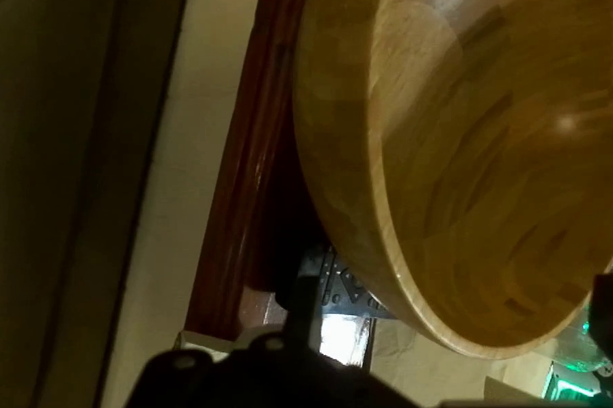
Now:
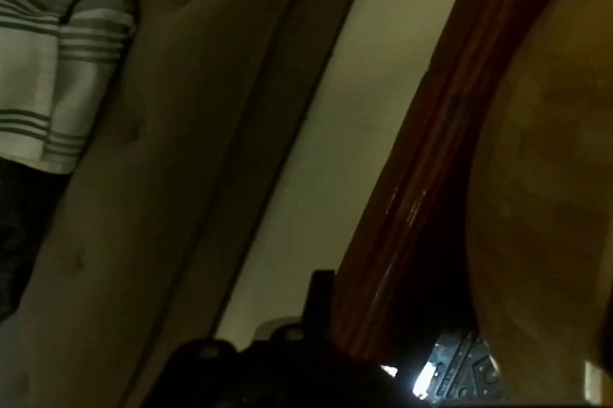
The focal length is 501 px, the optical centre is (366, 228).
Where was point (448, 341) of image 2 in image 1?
[312, 255]
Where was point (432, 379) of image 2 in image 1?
hidden
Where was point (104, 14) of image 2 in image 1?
out of view
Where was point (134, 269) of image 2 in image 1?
[12, 276]
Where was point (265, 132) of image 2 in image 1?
[126, 116]
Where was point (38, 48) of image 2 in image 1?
out of view
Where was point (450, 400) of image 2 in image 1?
[329, 308]
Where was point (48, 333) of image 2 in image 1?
out of view
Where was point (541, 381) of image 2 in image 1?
[361, 249]
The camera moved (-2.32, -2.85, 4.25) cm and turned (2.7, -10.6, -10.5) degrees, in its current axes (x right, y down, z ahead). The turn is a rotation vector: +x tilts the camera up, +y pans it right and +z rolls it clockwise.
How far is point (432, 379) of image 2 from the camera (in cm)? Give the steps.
In image 1: hidden, so can't triangulate
Estimated depth ≈ 26.9 cm
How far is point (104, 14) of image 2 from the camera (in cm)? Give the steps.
In image 1: out of view, so can't triangulate
Estimated depth ≈ 56.1 cm
